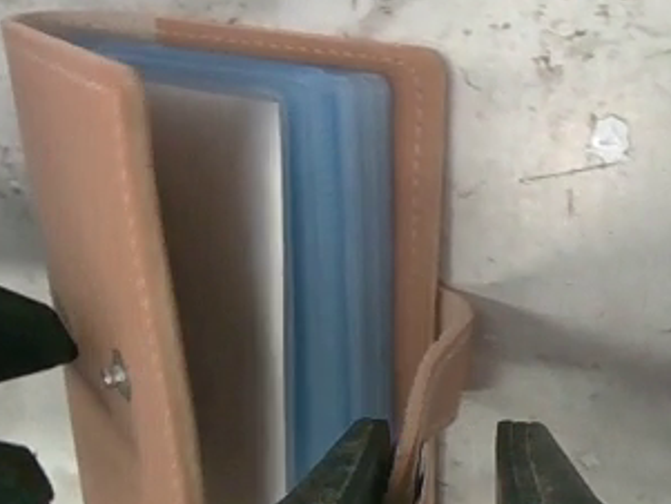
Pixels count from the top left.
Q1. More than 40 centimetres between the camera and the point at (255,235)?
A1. no

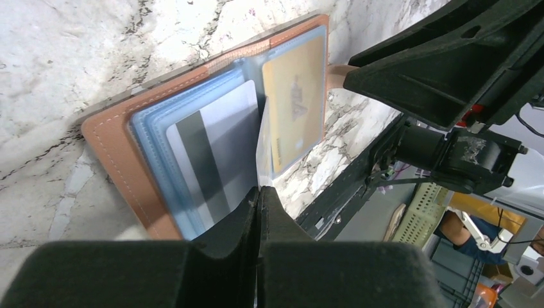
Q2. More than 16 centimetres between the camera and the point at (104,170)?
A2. no

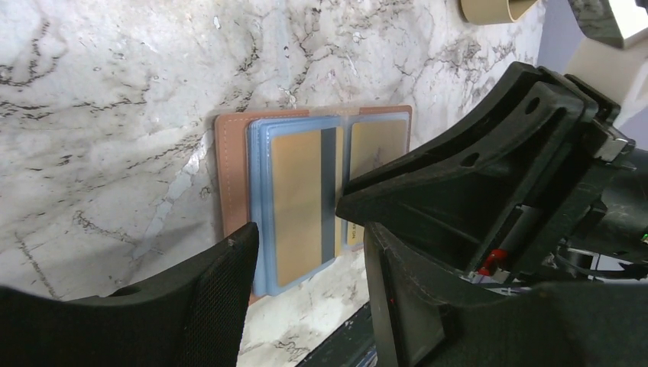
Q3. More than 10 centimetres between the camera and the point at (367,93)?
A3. yes

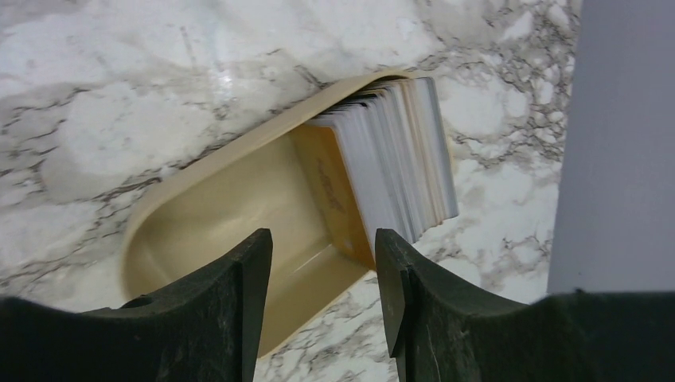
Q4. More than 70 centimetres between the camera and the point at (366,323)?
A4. no

